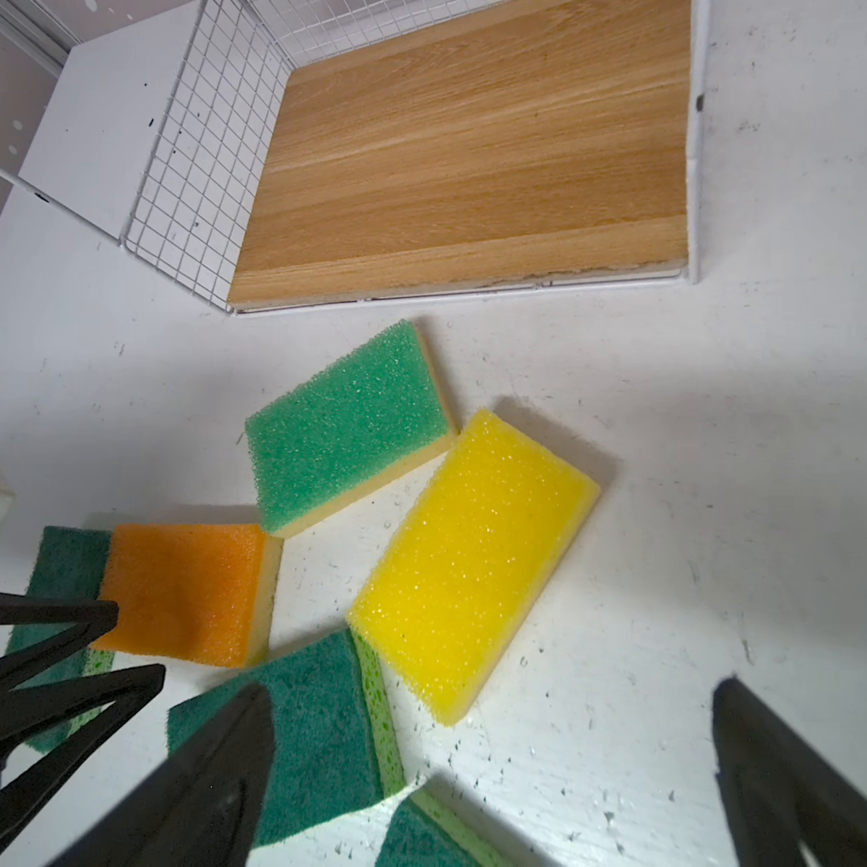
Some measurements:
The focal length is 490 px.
**Question:** Of the orange sponge @ (187, 576) and the light green sponge @ (360, 425), which would the gripper's fingertips have to travel farther to reach?
**Answer:** the orange sponge

**Question:** Across the image, toward the orange sponge @ (187, 576), which way does the yellow sponge @ (481, 540) need to go? Left or right?
**Answer:** left

**Question:** Does 6 centimeters of forward motion undershoot the yellow sponge @ (481, 540), in terms of where the gripper's fingertips end up?
**Answer:** yes

